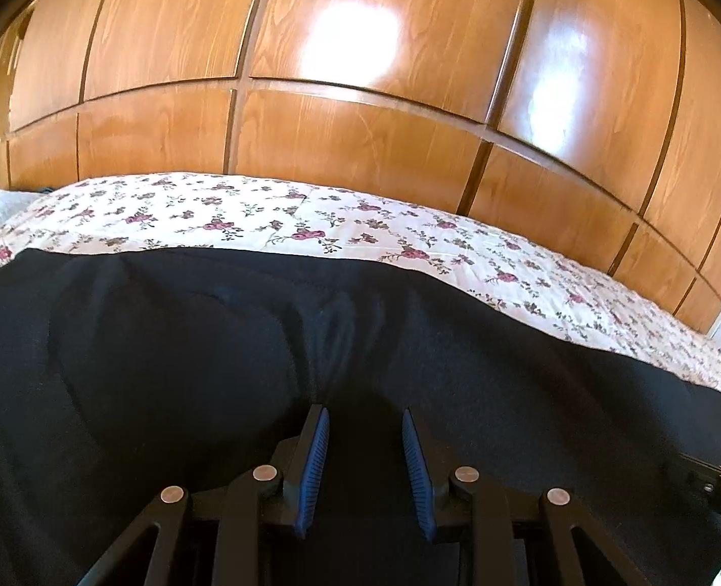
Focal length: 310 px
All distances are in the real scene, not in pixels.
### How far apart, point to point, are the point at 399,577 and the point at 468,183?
0.500 m

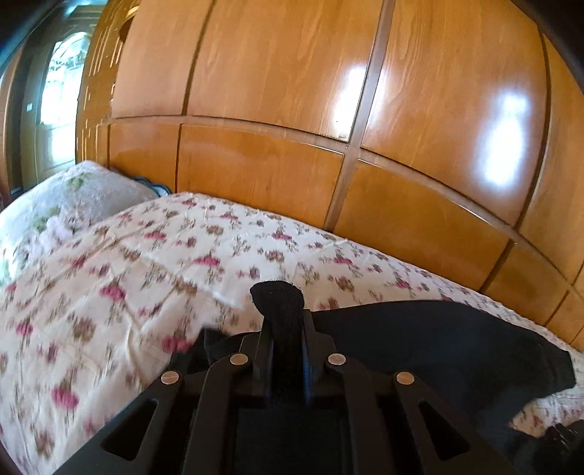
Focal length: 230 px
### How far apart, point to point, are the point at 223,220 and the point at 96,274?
0.206 m

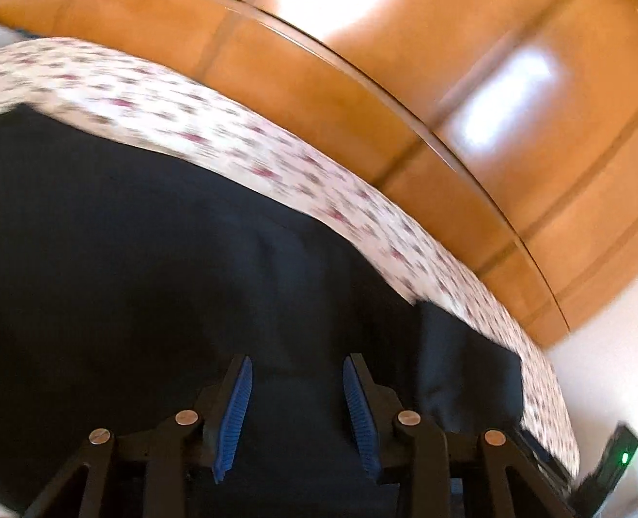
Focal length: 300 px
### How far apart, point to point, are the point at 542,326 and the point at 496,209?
0.655 m

